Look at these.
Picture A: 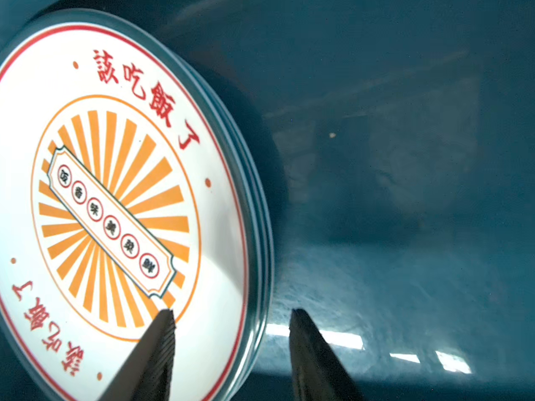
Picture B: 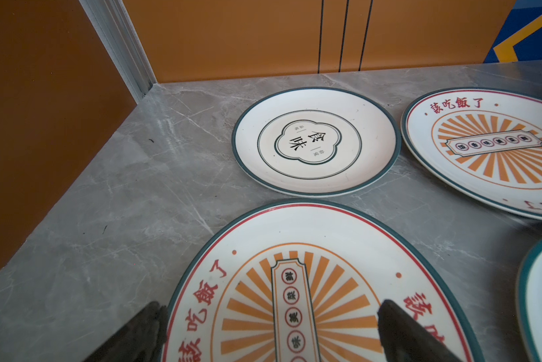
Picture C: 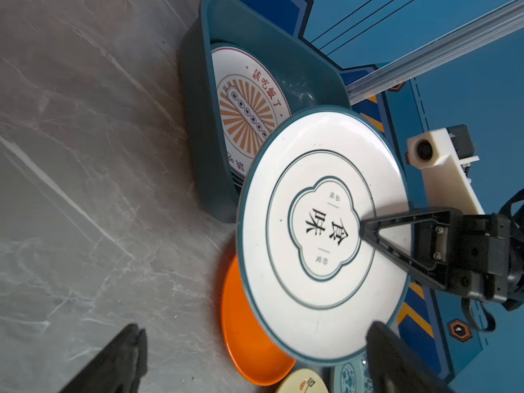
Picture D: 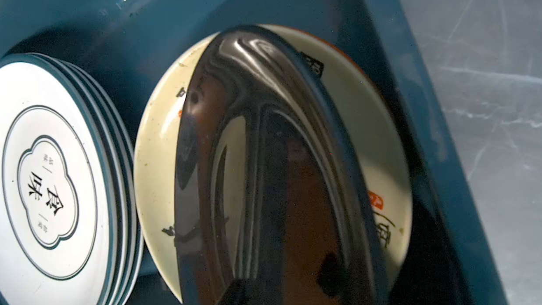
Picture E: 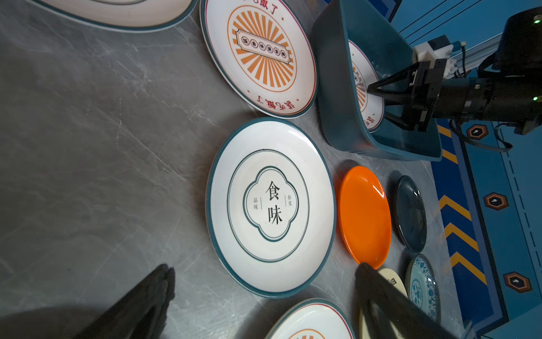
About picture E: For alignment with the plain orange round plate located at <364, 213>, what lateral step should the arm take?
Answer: 176 mm to the right
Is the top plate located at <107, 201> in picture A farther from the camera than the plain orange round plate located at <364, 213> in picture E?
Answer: No
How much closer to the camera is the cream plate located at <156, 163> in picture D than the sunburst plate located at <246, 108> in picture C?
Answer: 189 mm
